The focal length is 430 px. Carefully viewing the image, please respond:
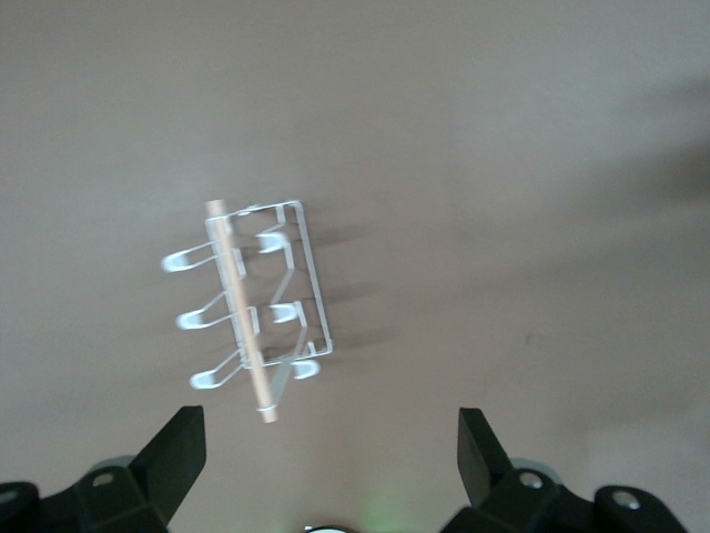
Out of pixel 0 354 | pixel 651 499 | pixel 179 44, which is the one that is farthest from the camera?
pixel 0 354

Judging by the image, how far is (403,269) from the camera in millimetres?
631

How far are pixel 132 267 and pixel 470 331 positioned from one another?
1.676ft

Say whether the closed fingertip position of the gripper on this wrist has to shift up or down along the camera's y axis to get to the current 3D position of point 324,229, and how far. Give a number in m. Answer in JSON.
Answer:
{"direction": "up", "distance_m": 0.123}

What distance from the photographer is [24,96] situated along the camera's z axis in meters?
0.586

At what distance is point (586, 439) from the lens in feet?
2.234

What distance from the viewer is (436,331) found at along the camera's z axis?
0.648 m

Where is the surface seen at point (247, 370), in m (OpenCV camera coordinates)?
(-0.169, 0.151, 0.656)

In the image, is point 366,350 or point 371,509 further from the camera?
point 371,509

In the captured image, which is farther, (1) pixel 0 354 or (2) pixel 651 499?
(1) pixel 0 354

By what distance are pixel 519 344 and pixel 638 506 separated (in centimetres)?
59.3

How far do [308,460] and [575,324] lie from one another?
464 millimetres

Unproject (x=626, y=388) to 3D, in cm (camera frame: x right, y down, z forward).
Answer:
(41.9, 18.3, 66.7)

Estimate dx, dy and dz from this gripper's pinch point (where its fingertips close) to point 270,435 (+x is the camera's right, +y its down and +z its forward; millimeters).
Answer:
(-129, 197, 510)

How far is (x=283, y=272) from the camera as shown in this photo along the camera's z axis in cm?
63.1

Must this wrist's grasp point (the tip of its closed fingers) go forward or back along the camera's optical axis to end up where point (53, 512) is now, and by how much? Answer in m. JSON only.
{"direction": "back", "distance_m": 0.063}

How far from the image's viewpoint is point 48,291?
0.632 meters

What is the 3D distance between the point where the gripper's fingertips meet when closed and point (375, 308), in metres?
0.478

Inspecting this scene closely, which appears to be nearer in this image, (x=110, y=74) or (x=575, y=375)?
(x=110, y=74)

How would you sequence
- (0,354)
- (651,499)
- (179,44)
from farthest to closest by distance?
(0,354) > (179,44) > (651,499)

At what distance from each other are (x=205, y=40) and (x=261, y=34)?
0.076m

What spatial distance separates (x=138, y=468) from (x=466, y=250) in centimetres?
56.2

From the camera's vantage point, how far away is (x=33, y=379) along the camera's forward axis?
65.4 cm

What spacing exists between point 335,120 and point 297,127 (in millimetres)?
53

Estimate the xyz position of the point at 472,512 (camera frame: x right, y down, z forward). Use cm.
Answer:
(2.3, 4.9, 8.6)

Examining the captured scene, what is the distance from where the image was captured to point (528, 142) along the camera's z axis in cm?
60.3

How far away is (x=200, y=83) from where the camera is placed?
58.6cm
